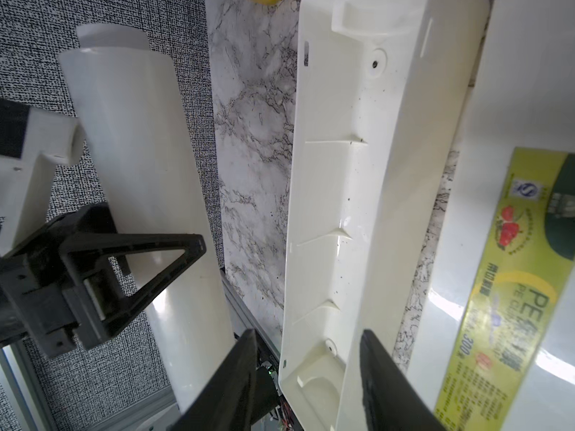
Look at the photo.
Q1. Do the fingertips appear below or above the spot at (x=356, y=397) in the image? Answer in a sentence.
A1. The fingertips appear above the spot at (x=356, y=397) in the image.

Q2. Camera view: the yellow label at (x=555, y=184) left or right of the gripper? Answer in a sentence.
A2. Relative to my fingers, the yellow label at (x=555, y=184) is on my right.

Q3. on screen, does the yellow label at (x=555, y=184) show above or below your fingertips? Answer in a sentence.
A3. In the photo, the yellow label at (x=555, y=184) is above the fingertips.

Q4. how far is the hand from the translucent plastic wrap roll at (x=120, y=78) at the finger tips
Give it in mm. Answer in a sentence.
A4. The translucent plastic wrap roll at (x=120, y=78) sits 189 mm from the gripper's fingertips.

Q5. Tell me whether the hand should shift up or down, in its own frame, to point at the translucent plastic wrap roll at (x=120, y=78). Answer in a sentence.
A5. In the gripper frame, the vertical direction toward the translucent plastic wrap roll at (x=120, y=78) is up.

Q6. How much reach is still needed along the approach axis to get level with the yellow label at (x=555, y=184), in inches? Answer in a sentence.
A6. The approach depth from the fingertips to the yellow label at (x=555, y=184) is about 2 in.

